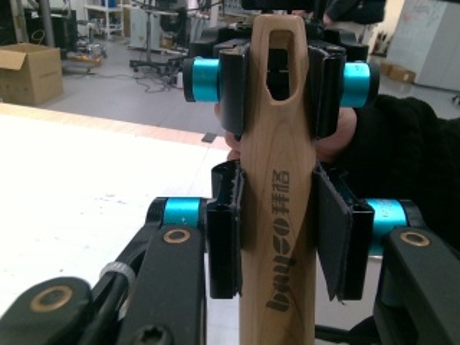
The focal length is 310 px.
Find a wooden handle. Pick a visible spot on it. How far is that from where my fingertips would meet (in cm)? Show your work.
Where the fingertips would meet: pixel (272, 192), depth ≈ 11.4 cm
Wooden handle: pixel (278, 153), depth ≈ 8.3 cm
Forward = object depth − fingertip depth = 8.3 − 11.4 = -3.1 cm
Right of the fingertips ≈ -0.1 cm
Down from the fingertips ≈ -1.3 cm
Distance = √(forward² + right² + down²) = √((-3.1)² + (-0.1)² + (-1.3)²) = 3.4 cm
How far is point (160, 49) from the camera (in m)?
3.821
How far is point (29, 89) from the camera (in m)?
2.184
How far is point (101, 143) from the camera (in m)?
0.494
